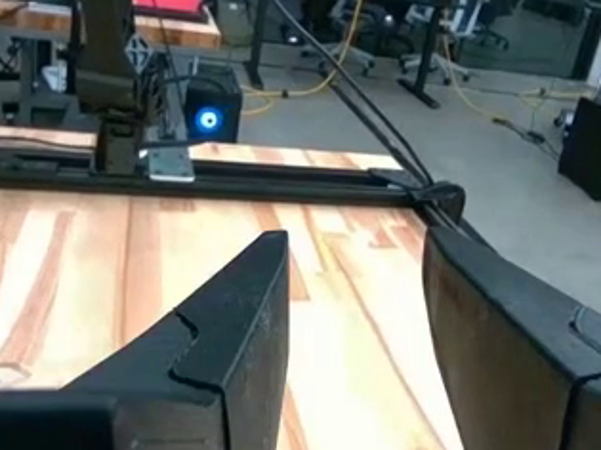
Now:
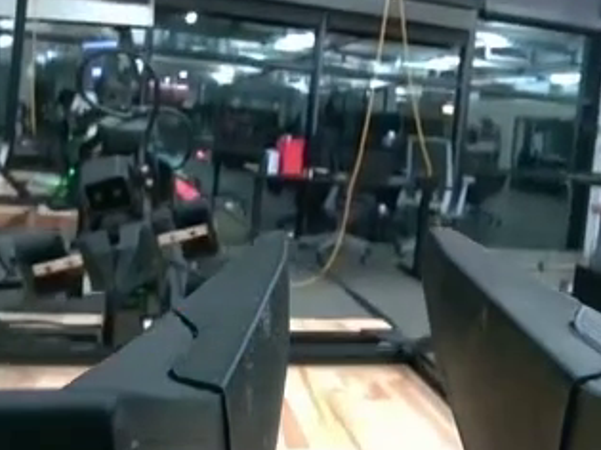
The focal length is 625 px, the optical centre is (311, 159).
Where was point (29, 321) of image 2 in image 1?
[17, 137]
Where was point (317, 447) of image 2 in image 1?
[319, 299]
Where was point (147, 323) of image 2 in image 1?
[143, 153]
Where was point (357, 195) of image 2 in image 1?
[366, 7]
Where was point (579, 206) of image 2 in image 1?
[591, 35]
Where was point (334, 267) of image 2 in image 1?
[336, 80]
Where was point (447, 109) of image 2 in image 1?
out of view
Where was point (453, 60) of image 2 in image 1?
out of view
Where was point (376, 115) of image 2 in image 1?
out of view
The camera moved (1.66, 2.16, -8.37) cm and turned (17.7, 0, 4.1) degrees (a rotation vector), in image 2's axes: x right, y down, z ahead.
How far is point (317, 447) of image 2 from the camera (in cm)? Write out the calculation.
Same point in image 1: (319, 299)
Lens distortion: small
Without the rotation = (319, 299) rotated by (-17.7, 0, -4.1) degrees = (339, 523)
Disparity in y = 523 - 447 = 76 px
Pixels from centre = 523 - 159 = 364 px
Depth = (focal length · move down - pixels from centre · move ahead) / disparity = (625 · 2.16 - 364 · (-8.37)) / 76 = (1350 - (-3046.68)) / 76 = 4396.68 / 76 = 57.9 cm
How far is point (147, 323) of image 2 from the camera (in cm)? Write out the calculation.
Same point in image 1: (143, 153)
Lens distortion: small
Without the rotation = (143, 153) rotated by (-17.7, 0, -4.1) degrees = (142, 365)
Disparity in y = 365 - 323 = 42 px
Pixels from centre = 365 - 159 = 206 px
Depth = (focal length · move down - pixels from centre · move ahead) / disparity = (625 · 2.16 - 206 · (-8.37)) / 42 = (1350 - (-1724.22)) / 42 = 3074.22 / 42 = 73.2 cm
